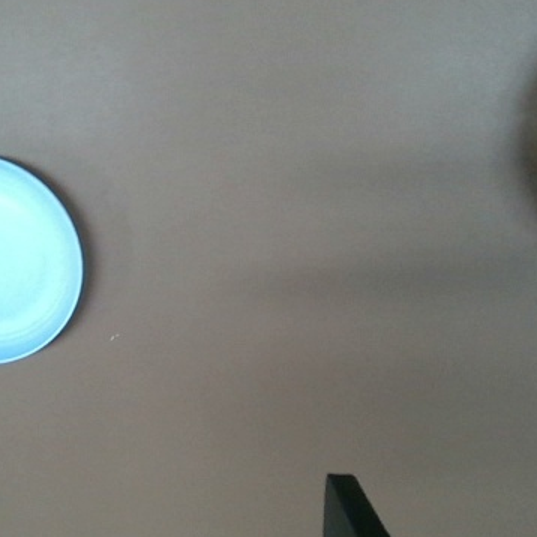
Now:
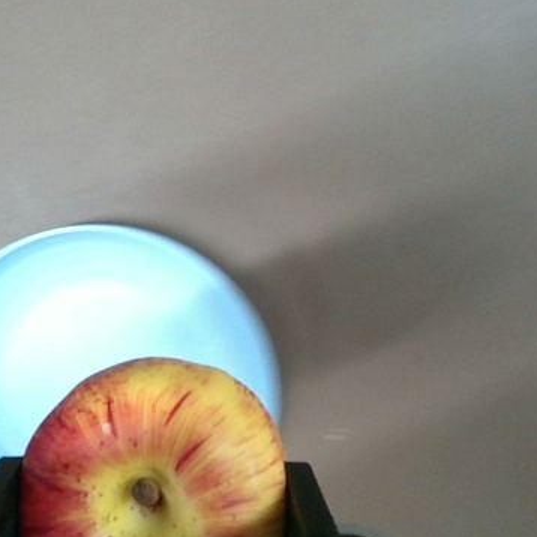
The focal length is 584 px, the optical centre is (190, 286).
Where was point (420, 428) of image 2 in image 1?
[164, 350]
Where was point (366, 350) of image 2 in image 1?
[146, 293]
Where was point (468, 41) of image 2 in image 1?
[259, 136]
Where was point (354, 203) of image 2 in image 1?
[166, 205]
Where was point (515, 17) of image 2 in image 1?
[289, 133]
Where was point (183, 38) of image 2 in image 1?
[97, 71]
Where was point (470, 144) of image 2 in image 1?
[242, 196]
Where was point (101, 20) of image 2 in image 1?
[52, 41]
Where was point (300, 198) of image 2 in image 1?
[135, 190]
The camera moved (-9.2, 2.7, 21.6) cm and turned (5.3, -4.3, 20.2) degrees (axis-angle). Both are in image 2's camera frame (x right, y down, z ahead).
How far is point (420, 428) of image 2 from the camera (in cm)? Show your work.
Match in image 1: (164, 350)
Lens distortion: small
With the camera's turn undone = (164, 350) rotated by (-5.3, 4.3, -20.2) degrees = (241, 402)
Parallax in x = 241 − 420 = -179 px
Pixels from centre = 241 − 190 = 51 px
Depth = (focal length × move right − pixels from centre × move ahead) ÷ parallax = (584 × (-9.2) − 51 × 21.6) ÷ (-179) = (-5372.8 − 1101.6) ÷ (-179) = -6474.4 ÷ (-179) = 36.2 cm
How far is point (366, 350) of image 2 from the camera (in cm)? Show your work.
Match in image 1: (146, 293)
Lens distortion: small
With the camera's turn undone = (146, 293) rotated by (-5.3, 4.3, -20.2) degrees = (204, 353)
Parallax in x = 204 − 366 = -162 px
Pixels from centre = 204 − 190 = 14 px
Depth = (focal length × move right − pixels from centre × move ahead) ÷ parallax = (584 × (-9.2) − 14 × 21.6) ÷ (-162) = (-5372.8 − 302.4) ÷ (-162) = -5675.2 ÷ (-162) = 35.0 cm
